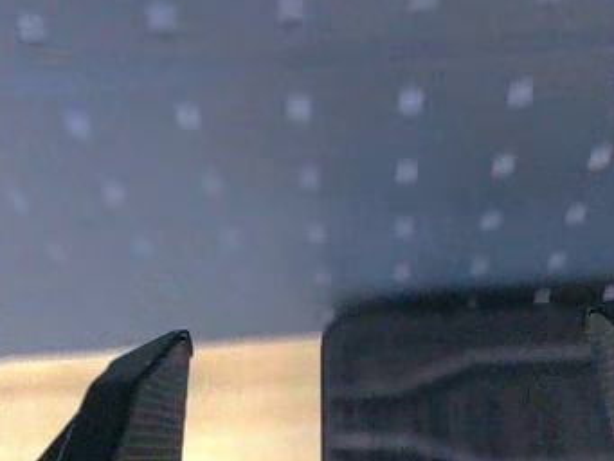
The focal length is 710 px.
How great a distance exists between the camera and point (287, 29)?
201mm

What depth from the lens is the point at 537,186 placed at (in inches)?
9.63

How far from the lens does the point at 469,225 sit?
0.257m

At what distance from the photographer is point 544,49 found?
206 millimetres

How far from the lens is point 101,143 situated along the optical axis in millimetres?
229

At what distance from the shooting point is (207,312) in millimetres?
286

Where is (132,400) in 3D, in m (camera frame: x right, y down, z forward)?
(-0.023, 0.022, 0.092)

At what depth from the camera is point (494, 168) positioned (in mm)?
239

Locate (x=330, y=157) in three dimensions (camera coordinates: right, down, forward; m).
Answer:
(0.008, -0.023, 0.235)

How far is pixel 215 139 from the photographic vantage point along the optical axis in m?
0.228

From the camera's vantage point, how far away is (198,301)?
0.282 meters
